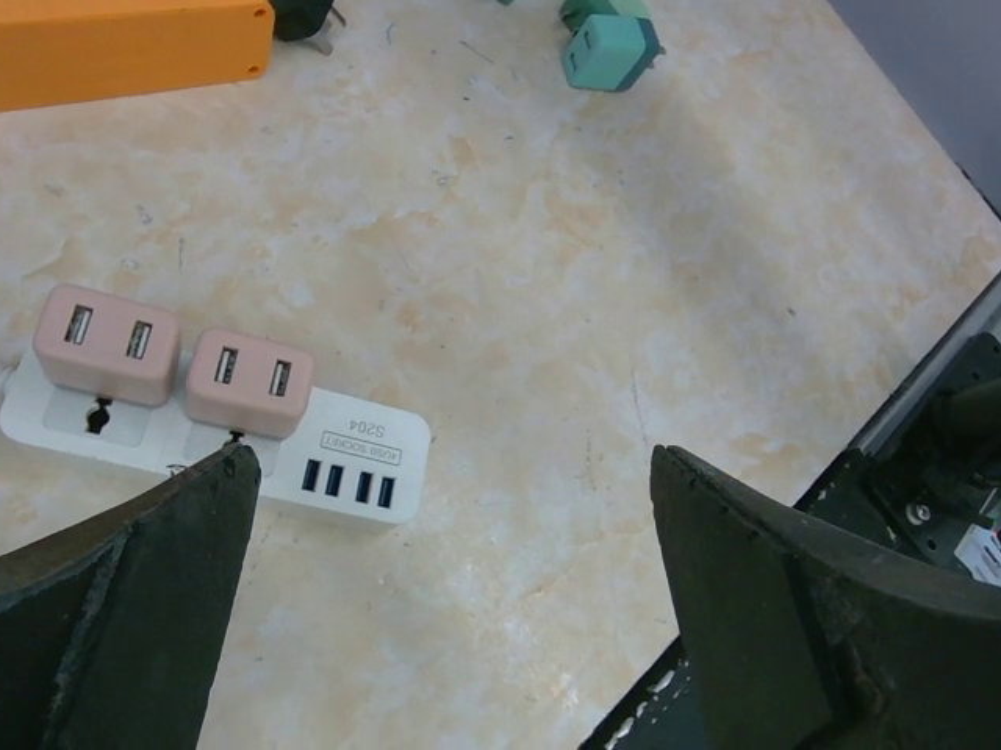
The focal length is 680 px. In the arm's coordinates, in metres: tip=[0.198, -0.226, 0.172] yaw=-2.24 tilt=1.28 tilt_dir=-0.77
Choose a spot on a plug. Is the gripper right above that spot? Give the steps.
Plug: pixel (107, 339)
Where the gripper would land: (329, 555)
Offset right in the picture: about -0.087 m
Offset up in the picture: about 0.051 m
Picture right, in the arm's axes = (cos(yaw), sin(yaw)) = (cos(-2.24), sin(-2.24)) = (-0.620, -0.784)
Picture up, in the arm's axes = (-sin(yaw), cos(yaw)) = (0.784, -0.620)
Move = offset right * picture right + offset up * picture up = -0.087 * (-0.620, -0.784) + 0.051 * (0.784, -0.620) = (0.094, 0.037) m
Target = tip + move = (0.198, -0.226) + (0.094, 0.037) = (0.292, -0.189) m
Length of the move = sqrt(0.094^2 + 0.037^2) = 0.101 m
Lined up (within 0.02 m)? 0.101 >= 0.02, so no
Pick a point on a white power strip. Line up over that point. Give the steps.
White power strip: pixel (341, 469)
Where the gripper would land: (329, 555)
Offset right in the picture: about -0.003 m
Offset up in the picture: about 0.030 m
Picture right, in the arm's axes = (cos(yaw), sin(yaw)) = (cos(-2.24), sin(-2.24)) = (-0.620, -0.784)
Picture up, in the arm's axes = (-sin(yaw), cos(yaw)) = (0.784, -0.620)
Move = offset right * picture right + offset up * picture up = -0.003 * (-0.620, -0.784) + 0.030 * (0.784, -0.620) = (0.025, -0.016) m
Target = tip + move = (0.198, -0.226) + (0.025, -0.016) = (0.223, -0.242) m
Length of the move = sqrt(0.025^2 + (-0.016)^2) = 0.030 m
Lined up before the move (within 0.02 m)? 0.030 >= 0.02, so no
